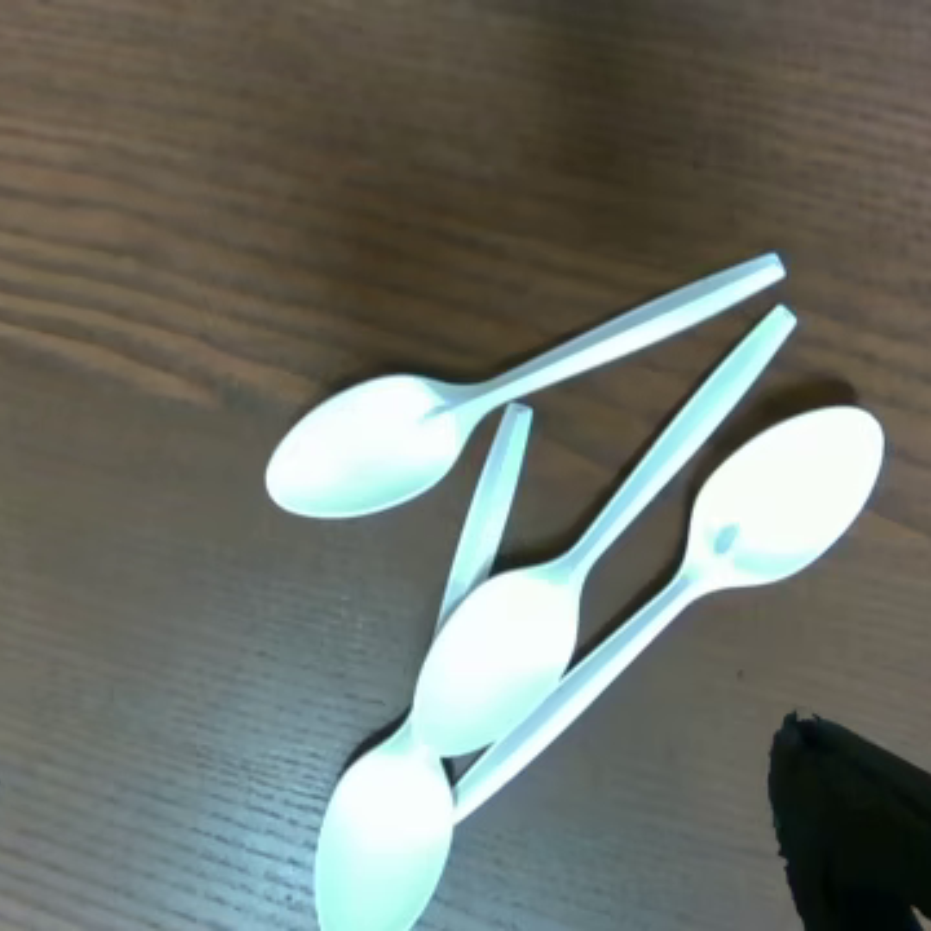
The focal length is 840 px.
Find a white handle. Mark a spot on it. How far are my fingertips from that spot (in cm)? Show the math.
Where the fingertips would meet: at (357, 764), depth ≈ 9.5 cm
White handle: at (727, 386), depth ≈ 25.1 cm
Forward = object depth − fingertip depth = 25.1 − 9.5 = 15.6 cm
Right of the fingertips ≈ 11.0 cm
Down from the fingertips ≈ -5.8 cm
Distance = √(forward² + right² + down²) = √(15.6² + 11.0² + (-5.8)²) = 19.9 cm
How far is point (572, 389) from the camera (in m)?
0.256
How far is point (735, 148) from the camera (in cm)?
25.6
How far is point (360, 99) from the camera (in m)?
0.266
